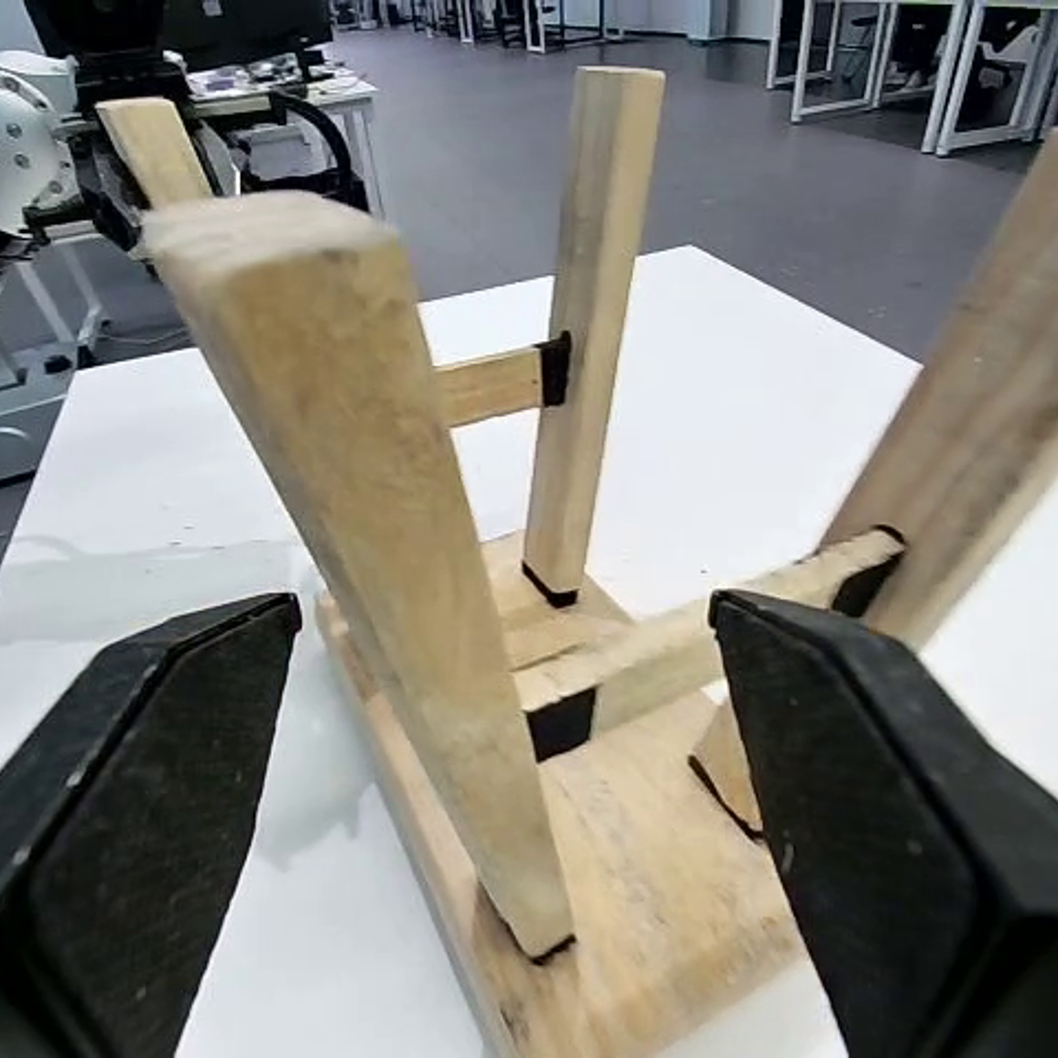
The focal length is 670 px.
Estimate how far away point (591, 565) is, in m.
0.386
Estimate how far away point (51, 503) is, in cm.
52.3
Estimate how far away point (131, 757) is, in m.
0.061
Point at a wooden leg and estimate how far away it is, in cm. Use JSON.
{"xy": [616, 100], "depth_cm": 19.4}
